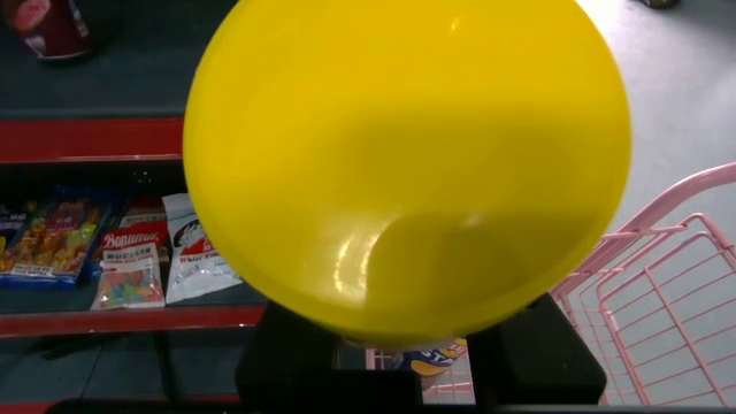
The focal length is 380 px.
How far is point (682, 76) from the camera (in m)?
2.085
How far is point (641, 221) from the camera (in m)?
0.493
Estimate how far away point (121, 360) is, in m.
1.024
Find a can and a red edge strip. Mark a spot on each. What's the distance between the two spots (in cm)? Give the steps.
Can: at (47, 22), depth ≈ 38.4 cm
Red edge strip: at (64, 139), depth ≈ 36.0 cm
Gap in the image plane ≈ 13.0 cm
Depth gap = 38.4 − 36.0 = 2.4 cm
Total distance = √(gap in the image plane² + depth gap²) = √(13.0² + 2.4²) = 13.2 cm
